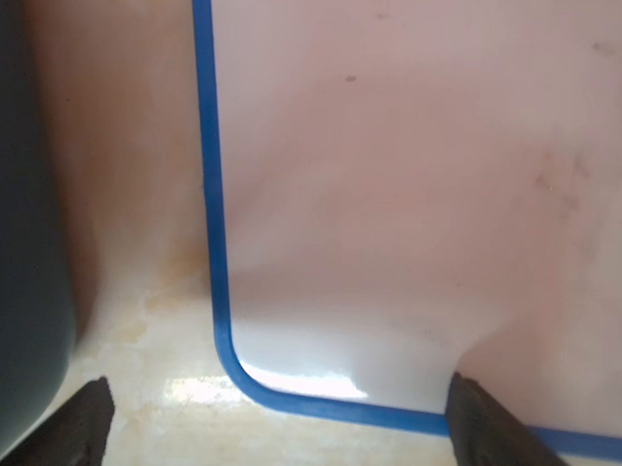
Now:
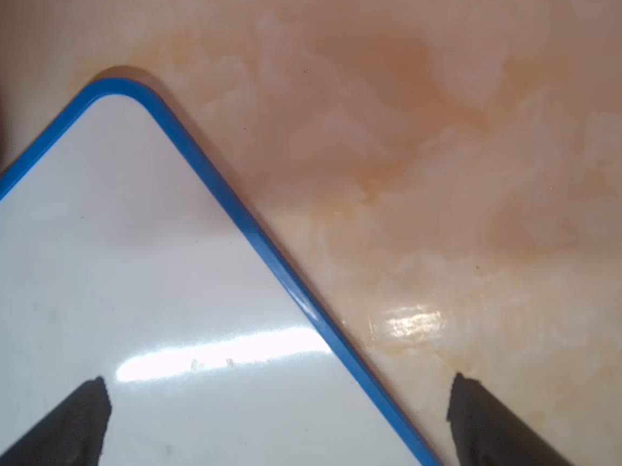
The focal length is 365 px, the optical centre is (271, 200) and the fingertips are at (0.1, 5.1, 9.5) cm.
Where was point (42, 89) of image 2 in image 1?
[134, 267]
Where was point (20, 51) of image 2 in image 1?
[114, 224]
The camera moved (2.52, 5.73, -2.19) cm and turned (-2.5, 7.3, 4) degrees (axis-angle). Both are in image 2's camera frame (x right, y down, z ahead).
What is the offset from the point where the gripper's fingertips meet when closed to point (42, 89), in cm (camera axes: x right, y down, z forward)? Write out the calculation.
Same point in image 1: (134, 267)
Lens distortion: small
Corrected for the turn = (134, 267) rotated by (2.5, -7.3, -4) degrees = (84, 266)
Disparity in y = 266 - 89 = 177 px
Pixels from centre = 266 - 200 = 66 px
Depth = (focal length * move down - pixels from centre * move ahead) / disparity = (365 * 5.73 - 66 * (-2.19)) / 177 = (2091.45 - (-144.54)) / 177 = 2235.99 / 177 = 12.6 cm
Right of the camera: about -7.9 cm
Down from the camera: about -3.6 cm
Offset = (right, down, depth) - fingertips = (-7.9, -3.6, 12.6) - (0.1, 5.1, 9.5) = (-8.0, -8.7, 3.1) cm
Between the fingers? no
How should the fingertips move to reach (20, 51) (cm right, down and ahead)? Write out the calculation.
Same point in image 1: (114, 224)
Lens distortion: small
Corrected for the turn = (114, 224) rotated by (2.5, -7.3, -4) degrees = (58, 222)
Disparity in y = 222 - 51 = 171 px
Pixels from centre = 222 - 200 = 22 px
Depth = (focal length * move down - pixels from centre * move ahead) / disparity = (365 * 5.73 - 22 * (-2.19)) / 171 = (2091.45 - (-48.18)) / 171 = 2139.63 / 171 = 12.5 cm
Right of the camera: about -8.6 cm
Down from the camera: about -4.8 cm
Offset = (right, down, depth) - fingertips = (-8.6, -4.8, 12.5) - (0.1, 5.1, 9.5) = (-8.7, -9.9, 3.0) cm
Between the fingers? no
